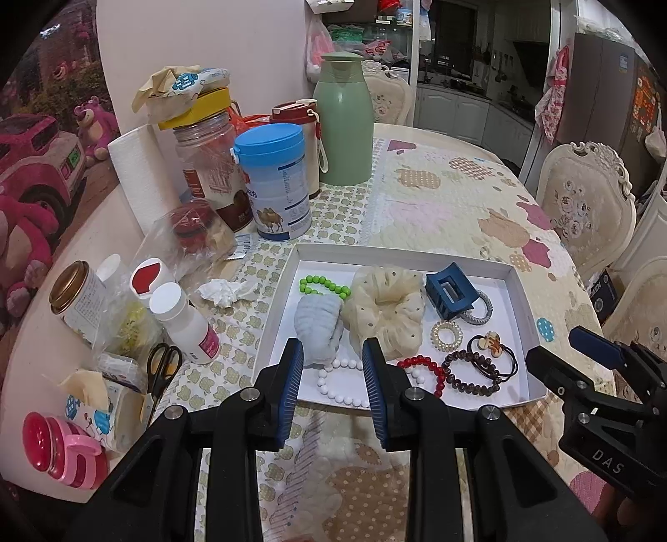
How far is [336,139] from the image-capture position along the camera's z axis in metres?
0.443

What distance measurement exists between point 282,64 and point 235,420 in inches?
46.23

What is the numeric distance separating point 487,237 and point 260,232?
406 mm

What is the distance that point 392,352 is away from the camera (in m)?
0.262

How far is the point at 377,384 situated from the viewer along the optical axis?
88mm

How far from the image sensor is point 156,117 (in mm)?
237

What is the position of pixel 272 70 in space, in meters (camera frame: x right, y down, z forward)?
(-0.227, -0.770, 0.691)

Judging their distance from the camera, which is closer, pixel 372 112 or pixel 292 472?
pixel 292 472

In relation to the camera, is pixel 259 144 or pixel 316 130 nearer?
pixel 259 144

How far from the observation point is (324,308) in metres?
0.279

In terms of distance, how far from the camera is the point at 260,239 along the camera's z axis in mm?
420

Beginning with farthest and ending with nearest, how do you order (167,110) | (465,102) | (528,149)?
1. (465,102)
2. (528,149)
3. (167,110)

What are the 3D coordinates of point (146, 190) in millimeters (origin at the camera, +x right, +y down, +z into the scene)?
(-286, -136, 297)

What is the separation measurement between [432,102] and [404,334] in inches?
128.22

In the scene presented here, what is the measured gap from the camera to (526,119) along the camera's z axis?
1.581m

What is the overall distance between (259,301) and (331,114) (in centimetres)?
35.7

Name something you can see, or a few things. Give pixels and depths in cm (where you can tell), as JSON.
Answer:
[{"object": "blue-lidded tin", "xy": [273, 184], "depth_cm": 33.3}, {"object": "sage-green thermos", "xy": [343, 121], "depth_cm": 41.5}, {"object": "white pill bottle", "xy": [188, 321], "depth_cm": 23.3}, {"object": "pale blue scrunchie", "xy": [319, 323], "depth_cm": 26.8}, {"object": "white bead bracelet", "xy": [340, 382]}]

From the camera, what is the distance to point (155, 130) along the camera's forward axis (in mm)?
275
